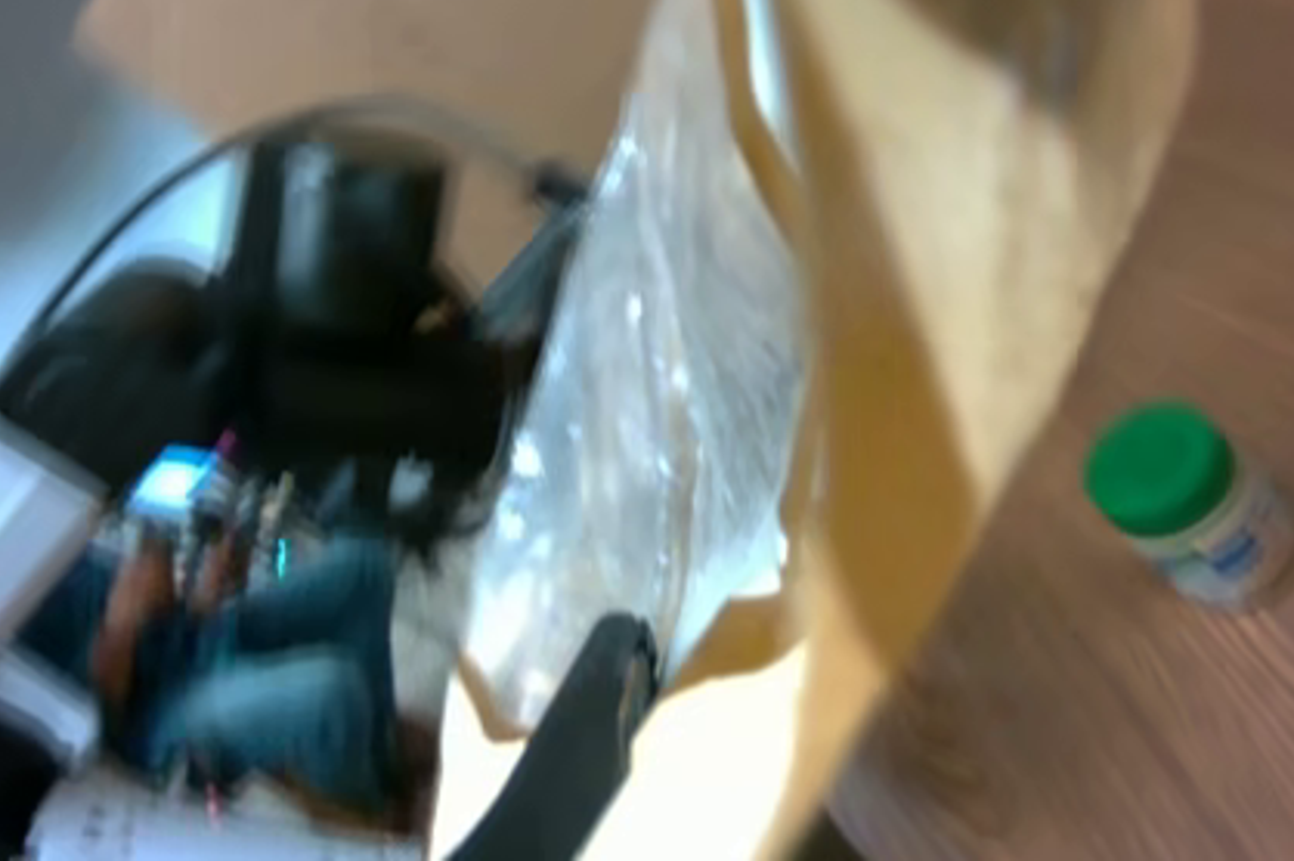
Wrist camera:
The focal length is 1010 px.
45 millimetres wide hole, the green cap pass or not
(yes/no)
No.
Checking: how far is the green cap from my camera right now? (Unit: mm) Digits only.
461
